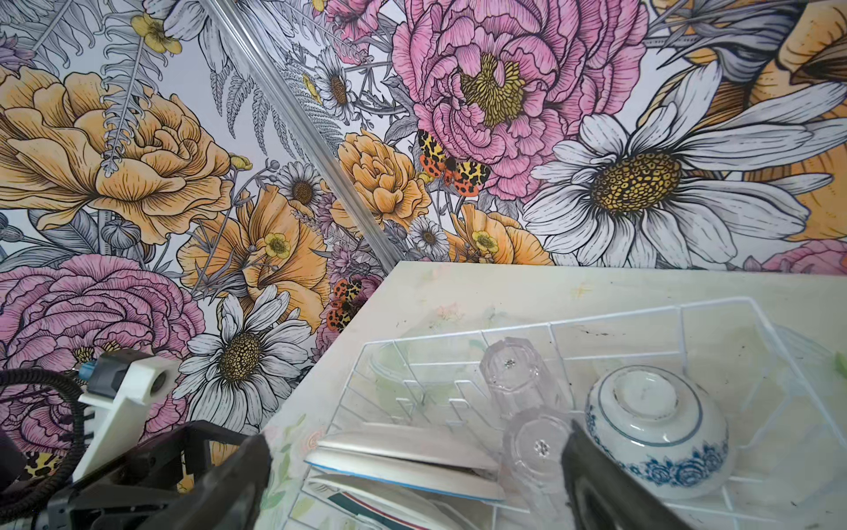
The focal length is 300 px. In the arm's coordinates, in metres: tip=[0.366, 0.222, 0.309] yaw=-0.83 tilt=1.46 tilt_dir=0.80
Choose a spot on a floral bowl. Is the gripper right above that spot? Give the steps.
Floral bowl: at (657, 424)
Spot straight below the gripper: below the picture
Gap right in the picture ≈ 0.113 m
Gap up in the picture ≈ 0.091 m
Picture right, in the arm's axes = (cos(yaw), sin(yaw)) = (cos(-0.83), sin(-0.83)) = (0.675, -0.738)
Picture up, in the arm's axes = (-sin(yaw), cos(yaw)) = (0.738, 0.675)
Move = gap right × picture right + gap up × picture up = 0.113 × (0.675, -0.738) + 0.091 × (0.738, 0.675) = (0.143, -0.022) m
New position = tip + move = (0.366, 0.222) + (0.143, -0.022) = (0.509, 0.200) m
Length of the move = √(0.143² + (-0.022)²) = 0.145 m
Lined up (within 0.02 m)? 0.145 ≥ 0.02, so no
